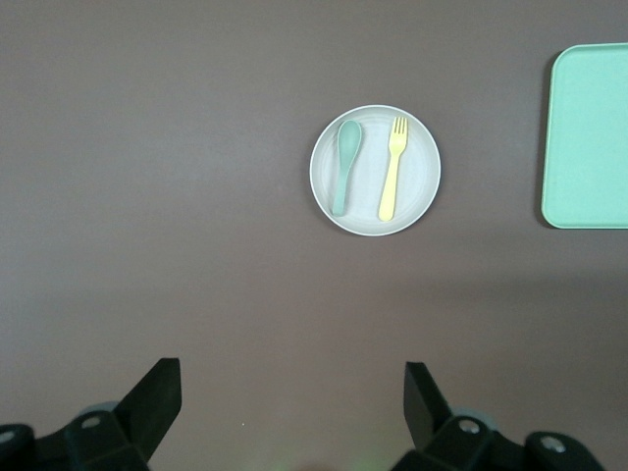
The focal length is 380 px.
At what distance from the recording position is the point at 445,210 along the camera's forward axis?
1.975 feet

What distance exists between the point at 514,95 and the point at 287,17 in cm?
36.6

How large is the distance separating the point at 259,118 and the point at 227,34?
5.45 inches

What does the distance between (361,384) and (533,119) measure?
50.5cm

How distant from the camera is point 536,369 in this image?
2.036 feet

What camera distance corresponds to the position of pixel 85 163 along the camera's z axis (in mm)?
648

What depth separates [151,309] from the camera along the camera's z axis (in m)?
0.67

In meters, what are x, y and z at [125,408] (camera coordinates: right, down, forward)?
(-0.059, 0.052, 0.116)

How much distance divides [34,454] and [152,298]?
0.61 metres

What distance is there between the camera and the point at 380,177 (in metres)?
0.60

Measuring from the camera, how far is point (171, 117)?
0.62 metres

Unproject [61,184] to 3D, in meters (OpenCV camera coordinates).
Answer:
(-0.446, -0.096, 0.657)

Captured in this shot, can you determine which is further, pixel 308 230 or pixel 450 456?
pixel 308 230

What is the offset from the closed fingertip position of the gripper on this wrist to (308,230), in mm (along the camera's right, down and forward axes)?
(-4, -78, 464)

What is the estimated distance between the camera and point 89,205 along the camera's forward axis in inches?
25.87

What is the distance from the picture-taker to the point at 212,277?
654 mm

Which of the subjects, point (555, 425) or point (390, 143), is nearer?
point (390, 143)

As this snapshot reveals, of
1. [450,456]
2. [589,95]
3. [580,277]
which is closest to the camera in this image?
[450,456]

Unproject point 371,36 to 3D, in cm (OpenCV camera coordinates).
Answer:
(8.3, -31.0, 57.8)

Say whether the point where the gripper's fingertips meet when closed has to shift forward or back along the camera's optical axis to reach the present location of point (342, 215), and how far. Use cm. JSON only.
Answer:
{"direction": "forward", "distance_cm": 45.0}

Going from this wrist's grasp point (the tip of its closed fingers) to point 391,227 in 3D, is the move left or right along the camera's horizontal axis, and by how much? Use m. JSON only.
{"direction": "right", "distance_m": 0.128}

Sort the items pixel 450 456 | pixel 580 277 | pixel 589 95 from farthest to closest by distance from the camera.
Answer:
pixel 580 277 → pixel 589 95 → pixel 450 456

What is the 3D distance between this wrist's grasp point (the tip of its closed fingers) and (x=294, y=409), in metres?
0.56

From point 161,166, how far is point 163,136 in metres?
0.05

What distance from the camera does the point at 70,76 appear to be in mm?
630

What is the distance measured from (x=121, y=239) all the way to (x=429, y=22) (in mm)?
614

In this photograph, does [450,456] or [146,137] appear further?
[146,137]
